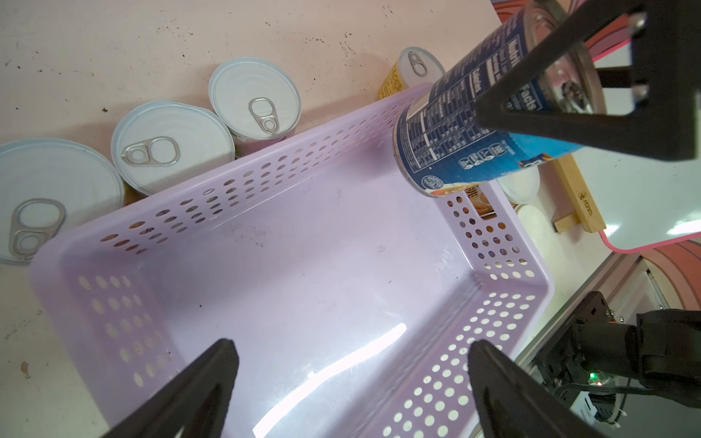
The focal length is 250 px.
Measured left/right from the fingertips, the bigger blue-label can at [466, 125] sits 7.4 centimetres to the right.
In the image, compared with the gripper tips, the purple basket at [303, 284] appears higher.
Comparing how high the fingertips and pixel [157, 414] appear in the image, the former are higher.
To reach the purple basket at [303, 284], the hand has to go left.
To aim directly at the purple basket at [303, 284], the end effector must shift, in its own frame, down.
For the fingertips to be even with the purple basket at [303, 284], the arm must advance 12.8 centimetres.
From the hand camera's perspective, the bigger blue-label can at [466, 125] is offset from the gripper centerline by 6.5 centimetres up.
